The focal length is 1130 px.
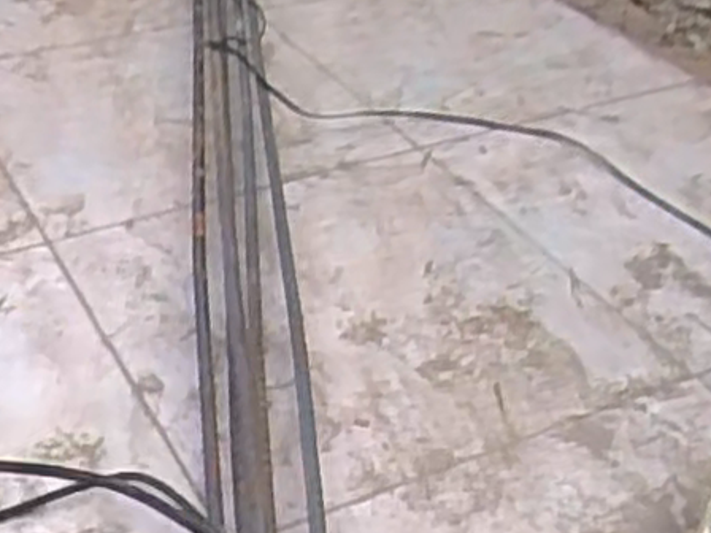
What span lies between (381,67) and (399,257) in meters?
0.403

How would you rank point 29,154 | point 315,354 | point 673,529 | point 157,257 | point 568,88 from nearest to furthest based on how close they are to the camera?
point 673,529 → point 315,354 → point 157,257 → point 29,154 → point 568,88

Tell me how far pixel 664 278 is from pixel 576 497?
298 millimetres

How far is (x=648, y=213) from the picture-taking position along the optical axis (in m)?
1.107

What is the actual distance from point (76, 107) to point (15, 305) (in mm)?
392

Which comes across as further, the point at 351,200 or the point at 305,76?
the point at 305,76

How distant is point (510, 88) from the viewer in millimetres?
1326

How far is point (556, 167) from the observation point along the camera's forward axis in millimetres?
1175

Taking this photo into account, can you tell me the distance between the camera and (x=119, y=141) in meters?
1.184

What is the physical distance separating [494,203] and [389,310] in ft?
0.695

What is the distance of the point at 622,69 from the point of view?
4.470ft

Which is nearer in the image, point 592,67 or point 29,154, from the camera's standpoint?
point 29,154

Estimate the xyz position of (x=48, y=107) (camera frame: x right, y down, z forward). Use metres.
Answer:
(-0.354, -0.185, 1.284)

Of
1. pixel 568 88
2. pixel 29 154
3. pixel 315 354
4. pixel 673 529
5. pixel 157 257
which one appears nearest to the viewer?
pixel 673 529

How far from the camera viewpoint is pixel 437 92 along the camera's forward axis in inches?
51.39

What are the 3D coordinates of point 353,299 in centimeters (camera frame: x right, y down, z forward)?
(-0.3, 2.8, 97.0)

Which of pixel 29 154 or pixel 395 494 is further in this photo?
pixel 29 154

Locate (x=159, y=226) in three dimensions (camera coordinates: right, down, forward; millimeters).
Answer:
(-183, -38, 1046)

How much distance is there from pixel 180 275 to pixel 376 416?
238 millimetres

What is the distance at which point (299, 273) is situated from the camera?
3.271 ft

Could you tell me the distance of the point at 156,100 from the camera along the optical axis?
1.259 m

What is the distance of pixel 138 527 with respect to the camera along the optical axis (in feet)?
2.429

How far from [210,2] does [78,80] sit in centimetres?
18.2
